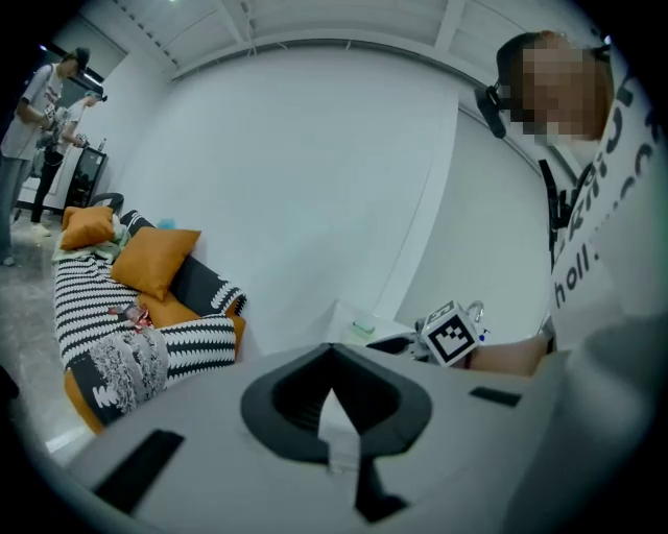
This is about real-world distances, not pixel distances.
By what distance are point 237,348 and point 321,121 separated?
1222mm

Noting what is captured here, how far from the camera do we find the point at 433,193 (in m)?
0.60

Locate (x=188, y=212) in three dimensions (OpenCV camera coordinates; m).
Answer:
(-0.833, -0.314, 0.700)

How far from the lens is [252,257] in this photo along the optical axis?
0.66 metres

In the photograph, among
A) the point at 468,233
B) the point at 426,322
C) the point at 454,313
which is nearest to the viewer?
the point at 454,313

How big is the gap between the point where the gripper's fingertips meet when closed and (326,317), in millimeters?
545

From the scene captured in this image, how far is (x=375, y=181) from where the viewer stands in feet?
2.04

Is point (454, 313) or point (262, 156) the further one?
point (262, 156)

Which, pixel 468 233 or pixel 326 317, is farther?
pixel 468 233

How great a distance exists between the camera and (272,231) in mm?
655

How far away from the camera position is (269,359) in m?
0.08

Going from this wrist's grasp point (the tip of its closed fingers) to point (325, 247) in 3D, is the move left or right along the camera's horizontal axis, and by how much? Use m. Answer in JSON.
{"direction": "left", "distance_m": 0.037}

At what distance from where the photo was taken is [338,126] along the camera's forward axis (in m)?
0.64

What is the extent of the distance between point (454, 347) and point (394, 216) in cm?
55.5

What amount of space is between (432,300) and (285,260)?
781 mm

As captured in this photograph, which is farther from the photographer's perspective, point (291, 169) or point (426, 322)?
point (291, 169)

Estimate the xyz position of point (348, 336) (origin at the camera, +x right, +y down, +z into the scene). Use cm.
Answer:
(4.6, 20.4, 43.3)

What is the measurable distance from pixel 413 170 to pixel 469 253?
576 mm

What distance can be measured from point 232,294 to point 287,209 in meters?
0.45

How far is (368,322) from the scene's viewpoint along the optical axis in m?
0.56

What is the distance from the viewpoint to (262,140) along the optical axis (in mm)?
674

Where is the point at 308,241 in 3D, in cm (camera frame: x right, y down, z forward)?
(-9.8, -10.3, 64.1)

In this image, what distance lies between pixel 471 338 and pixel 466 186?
3.475 feet

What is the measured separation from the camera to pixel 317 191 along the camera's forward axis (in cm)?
64.2

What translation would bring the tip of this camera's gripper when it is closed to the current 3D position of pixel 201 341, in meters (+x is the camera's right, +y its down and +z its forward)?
(-0.412, 0.181, 0.269)

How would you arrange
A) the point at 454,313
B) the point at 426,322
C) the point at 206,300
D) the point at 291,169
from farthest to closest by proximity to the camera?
the point at 291,169
the point at 206,300
the point at 426,322
the point at 454,313

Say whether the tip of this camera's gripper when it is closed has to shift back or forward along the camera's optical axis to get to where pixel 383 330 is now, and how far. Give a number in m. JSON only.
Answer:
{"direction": "forward", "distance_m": 0.449}
